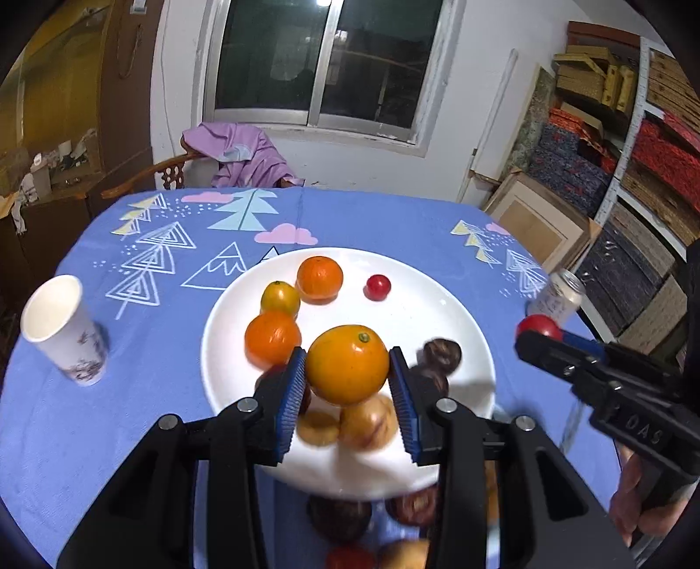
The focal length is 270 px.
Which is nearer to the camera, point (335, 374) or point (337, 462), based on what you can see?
point (335, 374)

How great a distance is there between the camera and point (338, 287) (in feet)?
0.890

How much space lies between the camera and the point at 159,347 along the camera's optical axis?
0.681 feet

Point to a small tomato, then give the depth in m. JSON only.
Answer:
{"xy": [378, 287], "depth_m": 0.290}

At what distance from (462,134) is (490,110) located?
0.236m

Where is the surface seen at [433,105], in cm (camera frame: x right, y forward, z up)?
(45.2, 110.3, 94.7)

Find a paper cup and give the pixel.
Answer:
[61,332]

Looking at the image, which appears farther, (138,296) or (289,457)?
(138,296)

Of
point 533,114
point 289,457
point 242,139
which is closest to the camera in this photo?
point 289,457

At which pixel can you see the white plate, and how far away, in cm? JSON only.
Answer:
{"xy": [460, 315], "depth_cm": 27.2}

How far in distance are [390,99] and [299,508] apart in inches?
60.15

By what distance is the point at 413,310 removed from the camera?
11.67 inches

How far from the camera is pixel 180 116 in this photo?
2.906 ft

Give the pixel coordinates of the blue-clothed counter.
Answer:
[131, 420]

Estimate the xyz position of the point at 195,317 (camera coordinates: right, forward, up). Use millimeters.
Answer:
(-153, 243, -29)

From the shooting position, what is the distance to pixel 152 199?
39.0 centimetres

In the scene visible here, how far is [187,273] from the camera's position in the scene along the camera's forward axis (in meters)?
0.285

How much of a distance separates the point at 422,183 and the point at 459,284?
1.160 m

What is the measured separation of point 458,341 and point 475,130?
139.4 cm

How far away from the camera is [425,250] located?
1.351 ft

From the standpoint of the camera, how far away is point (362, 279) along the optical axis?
312mm
